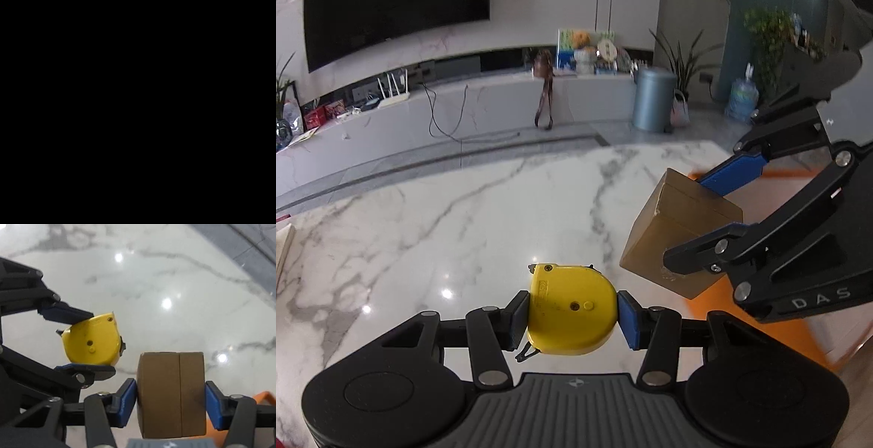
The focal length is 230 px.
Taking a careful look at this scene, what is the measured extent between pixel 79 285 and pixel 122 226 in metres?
0.182

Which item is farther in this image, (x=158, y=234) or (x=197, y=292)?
(x=158, y=234)

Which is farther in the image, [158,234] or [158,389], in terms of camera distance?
[158,234]

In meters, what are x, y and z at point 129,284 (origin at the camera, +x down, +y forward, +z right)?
(-0.086, 0.369, -0.014)

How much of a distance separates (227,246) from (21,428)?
1.328m

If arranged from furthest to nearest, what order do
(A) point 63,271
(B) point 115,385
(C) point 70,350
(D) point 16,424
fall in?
(A) point 63,271 → (B) point 115,385 → (C) point 70,350 → (D) point 16,424

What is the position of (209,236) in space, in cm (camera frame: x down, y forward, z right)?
(-57.3, 116.6, 39.8)

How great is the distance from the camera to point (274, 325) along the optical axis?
385 millimetres

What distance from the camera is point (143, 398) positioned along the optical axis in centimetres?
12.2

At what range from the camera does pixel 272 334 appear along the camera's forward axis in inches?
14.76

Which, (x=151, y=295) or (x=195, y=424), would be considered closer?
(x=195, y=424)

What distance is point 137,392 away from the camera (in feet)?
0.425

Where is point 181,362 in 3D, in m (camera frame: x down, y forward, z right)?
(0.015, 0.125, 0.024)

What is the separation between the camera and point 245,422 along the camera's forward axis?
6.8cm

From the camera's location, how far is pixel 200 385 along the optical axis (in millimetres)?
121

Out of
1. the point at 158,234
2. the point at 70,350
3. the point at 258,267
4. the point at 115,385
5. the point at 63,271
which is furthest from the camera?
the point at 258,267

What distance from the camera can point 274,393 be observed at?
1.045 feet

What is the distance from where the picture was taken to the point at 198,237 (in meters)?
0.465

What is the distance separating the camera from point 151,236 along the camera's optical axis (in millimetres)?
436

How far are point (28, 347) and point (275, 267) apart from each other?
139.2cm

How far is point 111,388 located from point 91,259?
0.749ft

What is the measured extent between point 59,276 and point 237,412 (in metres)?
0.348

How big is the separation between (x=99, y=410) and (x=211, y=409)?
55mm
